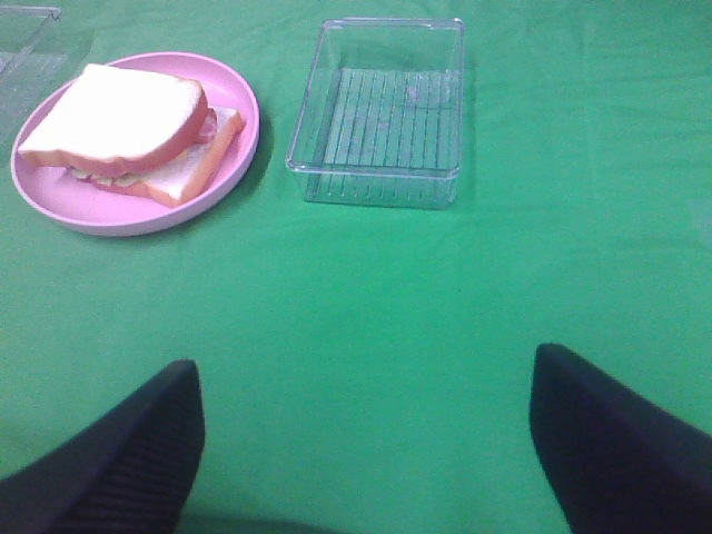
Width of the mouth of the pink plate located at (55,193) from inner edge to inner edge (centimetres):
19.8 centimeters
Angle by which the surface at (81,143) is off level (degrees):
1 degree
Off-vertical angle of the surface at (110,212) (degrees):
85 degrees
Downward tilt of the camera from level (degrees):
56 degrees
